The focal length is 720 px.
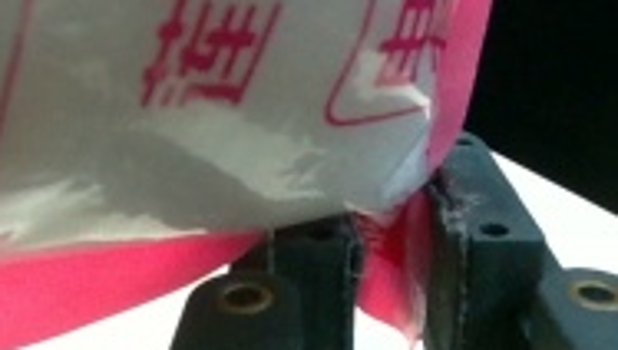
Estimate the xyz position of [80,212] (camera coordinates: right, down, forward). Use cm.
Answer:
(-2.6, 0.4, 8.3)

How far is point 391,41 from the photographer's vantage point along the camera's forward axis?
0.247ft

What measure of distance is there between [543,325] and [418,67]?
2.9 centimetres

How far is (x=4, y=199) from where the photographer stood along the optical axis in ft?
0.22

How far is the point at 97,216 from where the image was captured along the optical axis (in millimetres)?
85

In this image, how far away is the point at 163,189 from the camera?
72 mm

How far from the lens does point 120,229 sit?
8.5cm

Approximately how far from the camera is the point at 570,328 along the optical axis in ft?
0.22

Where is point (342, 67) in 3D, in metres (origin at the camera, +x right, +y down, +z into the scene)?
(0.003, -0.011, 0.070)

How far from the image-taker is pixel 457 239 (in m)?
0.08

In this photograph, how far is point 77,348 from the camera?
0.19 meters

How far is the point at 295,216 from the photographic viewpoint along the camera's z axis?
0.273 ft

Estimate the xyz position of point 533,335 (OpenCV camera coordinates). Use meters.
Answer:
(0.023, 0.016, 0.073)
